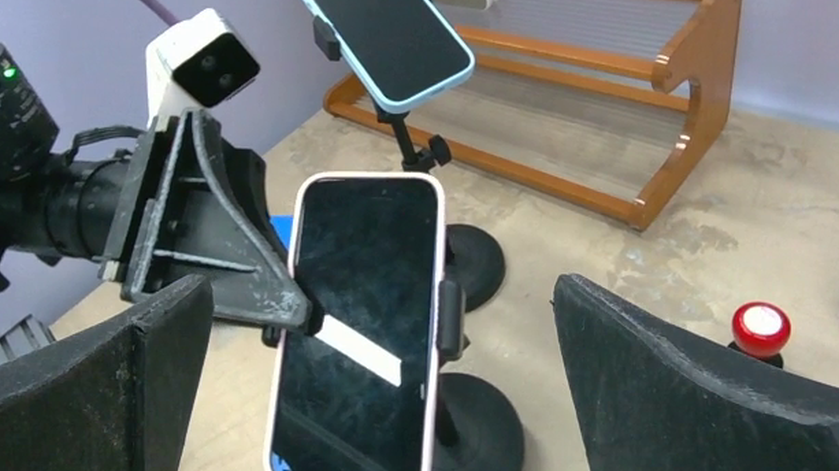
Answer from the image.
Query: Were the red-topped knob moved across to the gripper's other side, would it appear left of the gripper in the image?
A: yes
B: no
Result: A
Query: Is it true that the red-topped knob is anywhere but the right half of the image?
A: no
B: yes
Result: A
